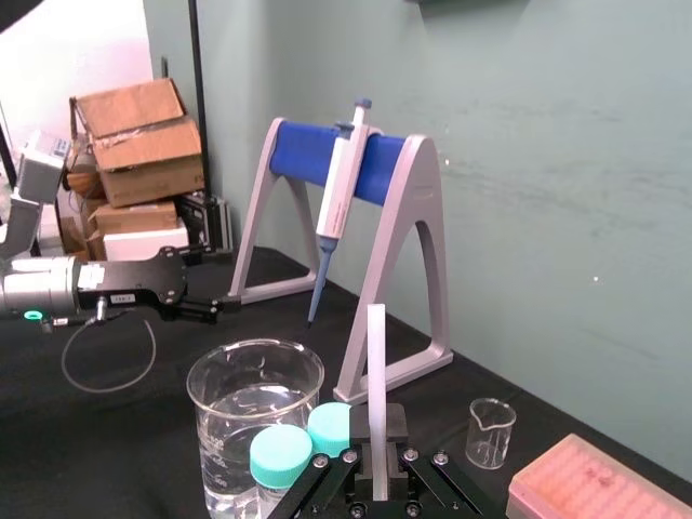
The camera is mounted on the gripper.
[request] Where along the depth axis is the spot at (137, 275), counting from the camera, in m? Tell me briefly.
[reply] From the viewpoint of this photo, the spot at (137, 275) is 0.420 m away.
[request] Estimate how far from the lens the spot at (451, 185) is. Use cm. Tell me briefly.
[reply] The estimated depth of the spot at (451, 185) from the camera is 83.4 cm.
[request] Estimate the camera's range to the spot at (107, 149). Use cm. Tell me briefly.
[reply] The distance between the lens and the spot at (107, 149) is 158.4 cm.
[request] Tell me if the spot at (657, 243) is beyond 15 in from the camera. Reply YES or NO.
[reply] YES
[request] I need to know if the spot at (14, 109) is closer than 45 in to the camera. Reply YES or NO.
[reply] NO
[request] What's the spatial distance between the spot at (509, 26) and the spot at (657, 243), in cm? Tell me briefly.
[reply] The real-world distance between the spot at (509, 26) and the spot at (657, 243) is approximately 40.5 cm.
